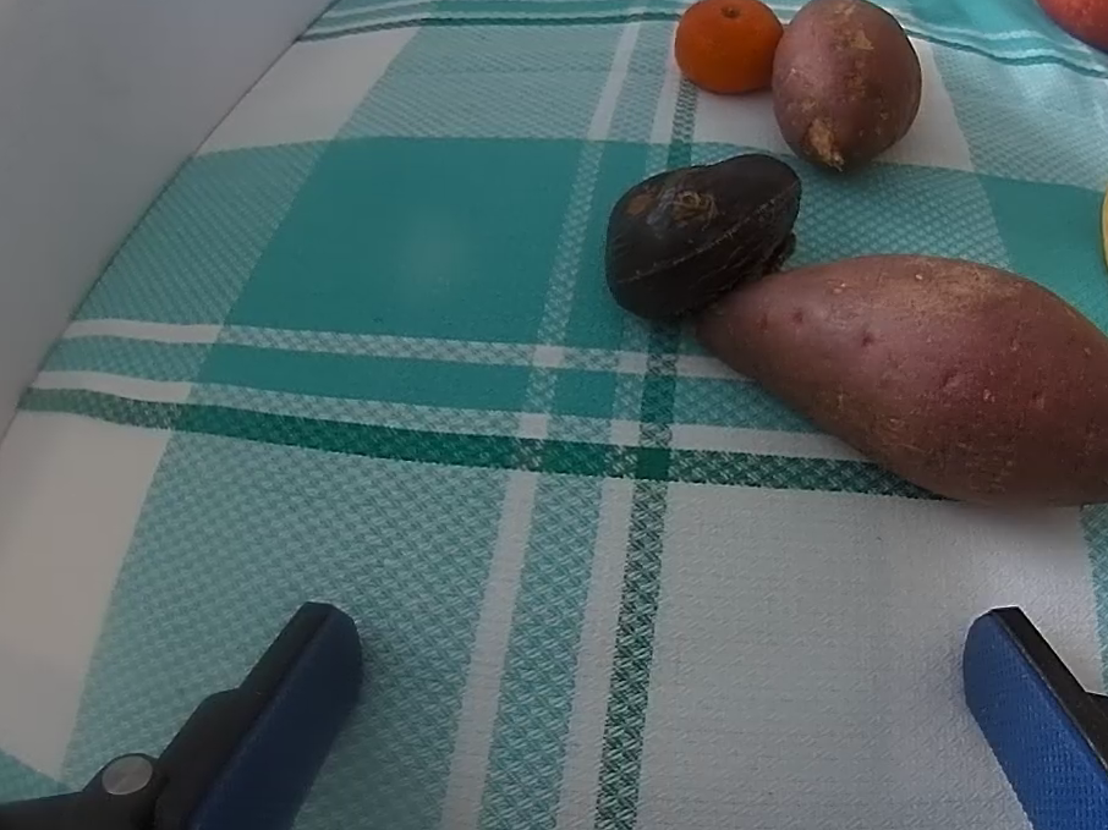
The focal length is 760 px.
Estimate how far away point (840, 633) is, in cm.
11.3
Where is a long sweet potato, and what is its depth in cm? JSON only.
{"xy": [948, 381], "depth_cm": 10.8}
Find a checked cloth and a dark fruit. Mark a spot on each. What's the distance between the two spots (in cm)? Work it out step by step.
Checked cloth: at (422, 235), depth ≈ 16.9 cm
Dark fruit: at (700, 235), depth ≈ 13.4 cm
Difference across the image ≈ 6.4 cm
Depth difference = 16.9 − 13.4 = 3.5 cm
Total distance = √(difference across the image² + depth difference²) = √(6.4² + 3.5²) = 7.3 cm
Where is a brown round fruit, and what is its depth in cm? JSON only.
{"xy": [846, 78], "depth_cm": 15.8}
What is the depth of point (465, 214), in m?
0.173
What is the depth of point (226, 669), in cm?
10.7
